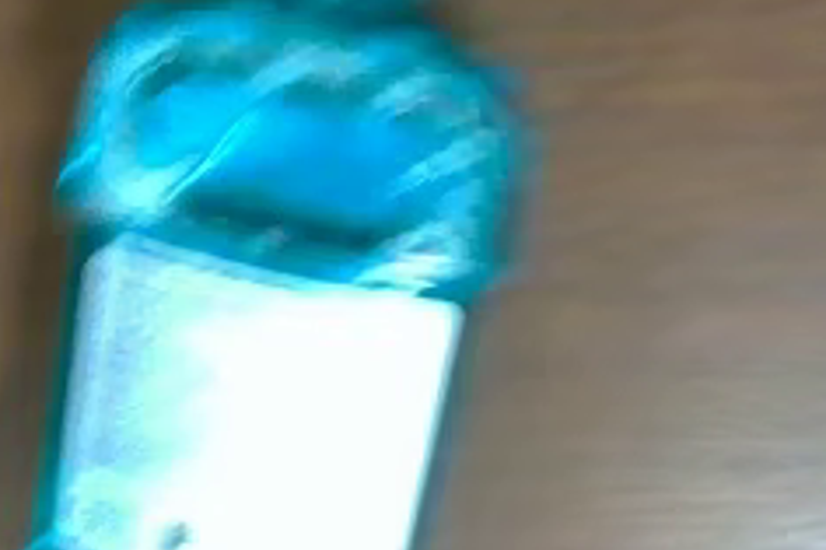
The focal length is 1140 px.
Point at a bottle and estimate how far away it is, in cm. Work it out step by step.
Position in the image: (288, 176)
Edge pixels: (69, 215), (469, 303)
Size in pixels = √((469 - 69)² + (303 - 215)²) = 410 px
True size ≈ 6.8 cm
Depth = focal length × true size / size in pixels = 1140 × 6.8 / 410 = 18.9 cm
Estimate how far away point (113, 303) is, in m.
0.189
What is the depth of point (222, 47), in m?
0.176
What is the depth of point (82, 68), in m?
0.215
